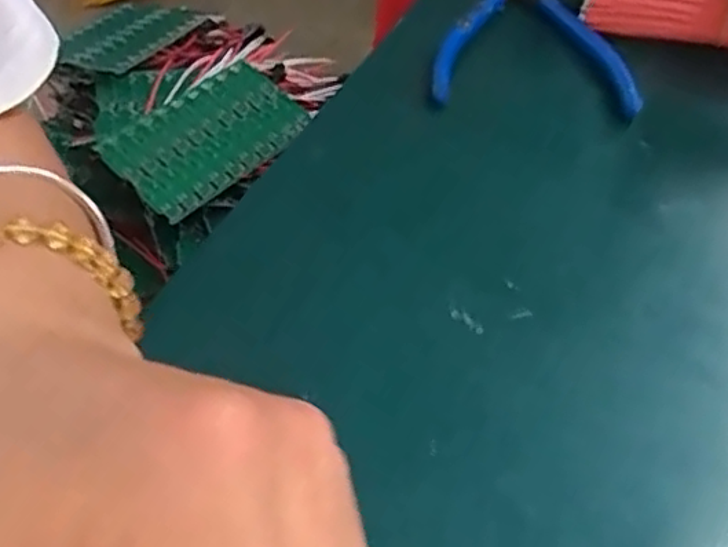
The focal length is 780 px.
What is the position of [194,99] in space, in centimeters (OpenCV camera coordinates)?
(-13.2, -13.6, 61.3)

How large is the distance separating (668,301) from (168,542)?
22.2 cm

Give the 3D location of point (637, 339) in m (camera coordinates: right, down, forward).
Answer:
(0.097, 0.023, 0.270)

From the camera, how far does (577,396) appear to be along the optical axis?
25.2 centimetres

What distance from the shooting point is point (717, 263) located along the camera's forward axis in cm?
29.0

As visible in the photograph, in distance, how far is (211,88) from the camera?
0.62m

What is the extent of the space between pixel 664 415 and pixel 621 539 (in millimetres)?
49

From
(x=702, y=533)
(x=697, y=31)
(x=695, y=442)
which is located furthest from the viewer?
(x=697, y=31)

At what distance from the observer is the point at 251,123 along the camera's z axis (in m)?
0.60

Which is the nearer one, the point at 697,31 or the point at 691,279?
the point at 691,279

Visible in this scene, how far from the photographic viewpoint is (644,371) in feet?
0.85

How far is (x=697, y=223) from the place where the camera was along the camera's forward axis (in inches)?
12.23

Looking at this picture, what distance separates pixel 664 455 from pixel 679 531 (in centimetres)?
2.5

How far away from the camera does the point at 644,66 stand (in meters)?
0.39

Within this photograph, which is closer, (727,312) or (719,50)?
(727,312)

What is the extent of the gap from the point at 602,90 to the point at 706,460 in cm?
19.7

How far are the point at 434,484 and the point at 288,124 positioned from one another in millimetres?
421

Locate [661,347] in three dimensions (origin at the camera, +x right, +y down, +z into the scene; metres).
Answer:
(0.103, 0.026, 0.266)

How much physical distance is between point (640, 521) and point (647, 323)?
78 mm

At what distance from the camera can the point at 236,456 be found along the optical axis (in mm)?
109

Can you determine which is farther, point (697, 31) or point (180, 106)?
point (180, 106)

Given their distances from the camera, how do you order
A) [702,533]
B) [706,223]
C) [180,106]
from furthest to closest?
1. [180,106]
2. [706,223]
3. [702,533]

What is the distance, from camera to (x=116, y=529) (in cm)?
10.9
